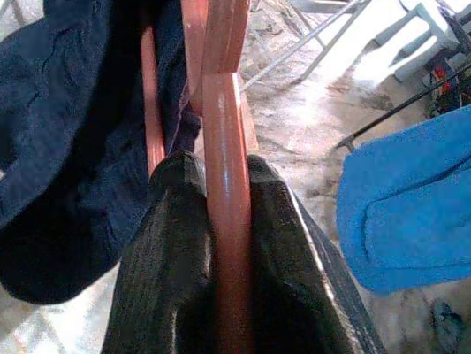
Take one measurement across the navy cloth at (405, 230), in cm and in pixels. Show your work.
Actual size ≈ 37.8 cm
Opposite edges: (405, 130), (405, 288)
Apparent size = 288 - 130 = 158 px
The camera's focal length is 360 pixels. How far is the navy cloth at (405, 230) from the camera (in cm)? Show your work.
Distance = focal length × actual size / apparent size = 360 × 37.8 / 158 = 86.1 cm
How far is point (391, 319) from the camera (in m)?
1.009
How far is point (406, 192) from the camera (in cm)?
84.5
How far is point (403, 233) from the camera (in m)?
0.820
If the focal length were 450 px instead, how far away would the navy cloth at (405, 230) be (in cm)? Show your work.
Distance = focal length × actual size / apparent size = 450 × 37.8 / 158 = 107.7 cm
